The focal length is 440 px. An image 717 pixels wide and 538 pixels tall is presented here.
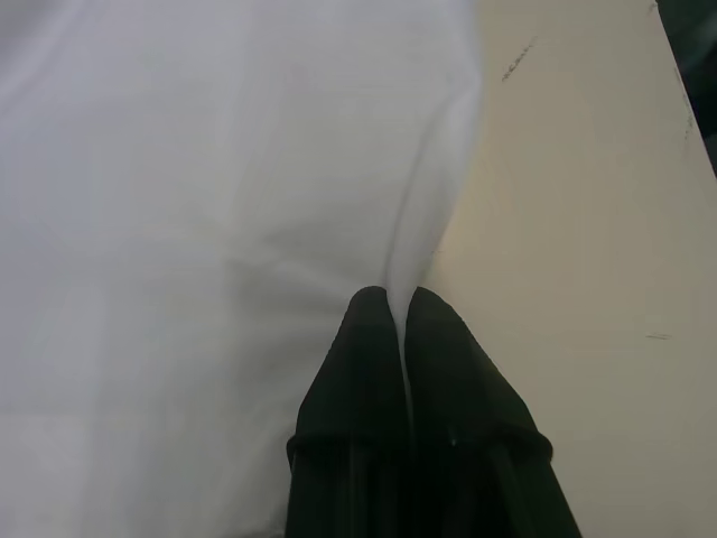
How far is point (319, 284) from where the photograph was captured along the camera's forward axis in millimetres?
102

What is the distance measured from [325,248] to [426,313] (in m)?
0.035

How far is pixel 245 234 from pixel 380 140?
4.0cm

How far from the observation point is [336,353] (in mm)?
71

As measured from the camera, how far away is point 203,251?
0.358 feet

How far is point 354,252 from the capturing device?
103mm

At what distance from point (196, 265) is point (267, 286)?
19 millimetres

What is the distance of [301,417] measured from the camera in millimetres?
65

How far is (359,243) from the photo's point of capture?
4.06 inches

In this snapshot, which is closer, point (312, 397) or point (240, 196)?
point (312, 397)

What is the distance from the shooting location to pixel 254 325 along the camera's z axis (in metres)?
0.101

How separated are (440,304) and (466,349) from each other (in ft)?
0.045

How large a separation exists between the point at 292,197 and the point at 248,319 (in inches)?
1.25

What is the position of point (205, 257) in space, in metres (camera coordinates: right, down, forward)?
(-0.037, -0.003, 0.109)

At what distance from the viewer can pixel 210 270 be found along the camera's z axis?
0.353 feet

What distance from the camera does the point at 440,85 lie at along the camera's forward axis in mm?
114

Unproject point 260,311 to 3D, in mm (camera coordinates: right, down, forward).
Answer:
(-22, 10, 102)

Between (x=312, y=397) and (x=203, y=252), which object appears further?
(x=203, y=252)

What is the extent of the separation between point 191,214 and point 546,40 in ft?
0.390

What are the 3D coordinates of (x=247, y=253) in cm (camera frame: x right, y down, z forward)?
(-2.7, -0.4, 10.7)
